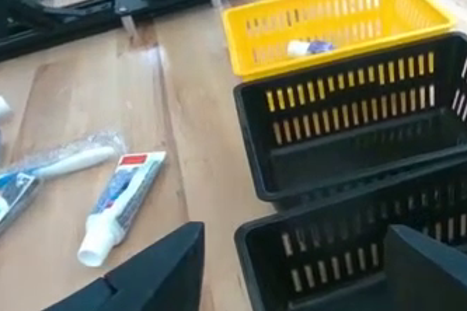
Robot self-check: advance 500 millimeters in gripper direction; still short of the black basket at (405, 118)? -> Nope.
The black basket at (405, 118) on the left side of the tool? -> Nope.
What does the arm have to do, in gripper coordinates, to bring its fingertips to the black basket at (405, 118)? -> Right: 90 millimeters, then down: 27 millimeters, then forward: 213 millimeters.
